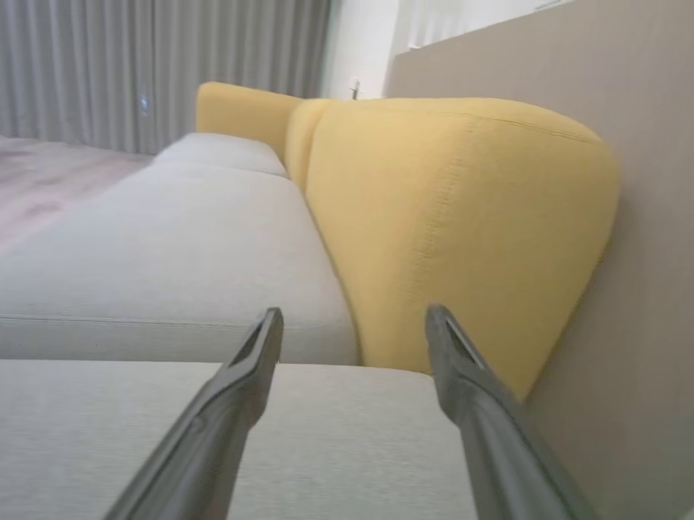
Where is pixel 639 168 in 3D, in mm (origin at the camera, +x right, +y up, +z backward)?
(409, 128, -495)

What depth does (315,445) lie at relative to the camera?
27.5cm

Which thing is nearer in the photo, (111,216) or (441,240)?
(441,240)

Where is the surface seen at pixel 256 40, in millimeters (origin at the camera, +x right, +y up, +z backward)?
(-741, 1812, -3055)

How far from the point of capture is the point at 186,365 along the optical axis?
361 millimetres

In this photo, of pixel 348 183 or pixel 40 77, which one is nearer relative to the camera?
pixel 348 183

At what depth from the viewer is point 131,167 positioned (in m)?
2.631

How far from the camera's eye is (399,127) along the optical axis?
1.953ft

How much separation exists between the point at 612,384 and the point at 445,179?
15.02 inches

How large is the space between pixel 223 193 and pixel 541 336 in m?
0.813

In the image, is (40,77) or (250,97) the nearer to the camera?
(250,97)

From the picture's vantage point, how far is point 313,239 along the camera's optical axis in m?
0.835

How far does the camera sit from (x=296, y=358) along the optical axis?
0.496 meters

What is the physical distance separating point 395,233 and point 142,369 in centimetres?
35.1

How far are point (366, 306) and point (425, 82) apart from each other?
3.161 ft

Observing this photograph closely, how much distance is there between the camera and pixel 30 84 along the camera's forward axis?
283.7 cm

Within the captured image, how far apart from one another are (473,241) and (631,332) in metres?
0.263

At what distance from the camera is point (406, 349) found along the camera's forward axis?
0.514 metres

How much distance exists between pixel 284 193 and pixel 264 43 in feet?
8.310

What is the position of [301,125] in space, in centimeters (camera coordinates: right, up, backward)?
(-20.5, 61.1, -167.3)

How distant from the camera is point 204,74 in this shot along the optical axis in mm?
3063

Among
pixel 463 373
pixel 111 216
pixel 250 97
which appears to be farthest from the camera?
pixel 250 97

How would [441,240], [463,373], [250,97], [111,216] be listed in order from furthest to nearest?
[250,97] > [111,216] > [441,240] > [463,373]
